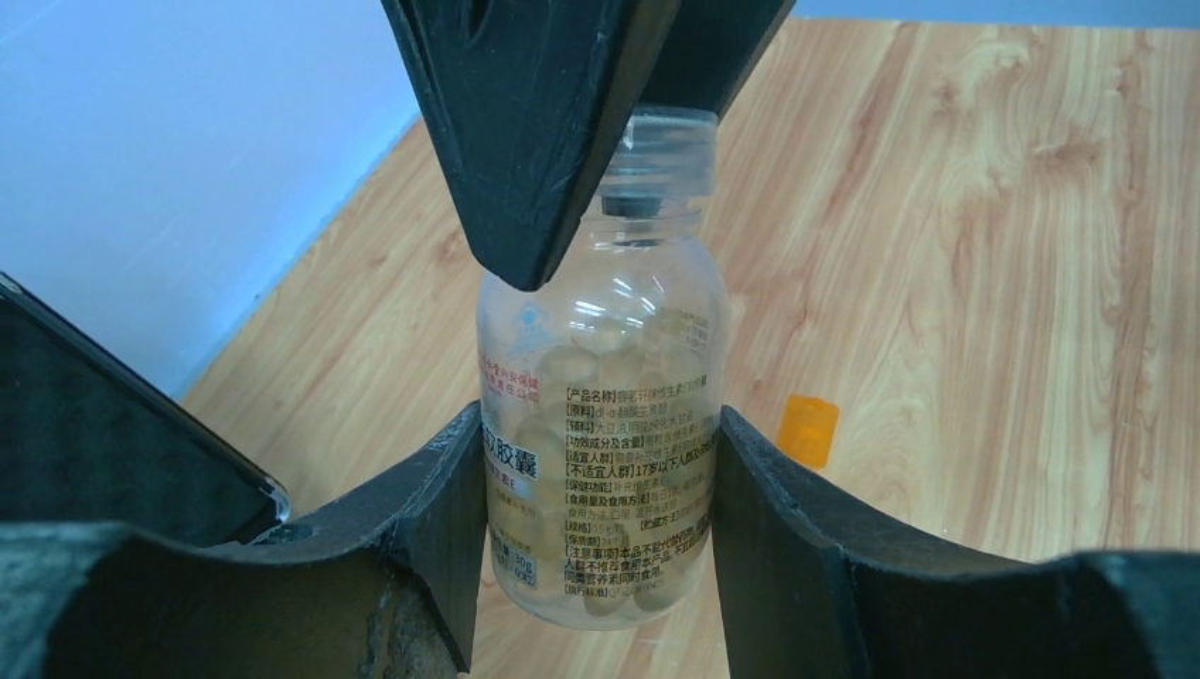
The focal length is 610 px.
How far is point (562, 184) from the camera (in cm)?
8.3
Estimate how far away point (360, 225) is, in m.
0.584
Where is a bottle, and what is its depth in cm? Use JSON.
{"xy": [602, 347], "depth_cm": 10.2}
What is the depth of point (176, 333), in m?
0.522
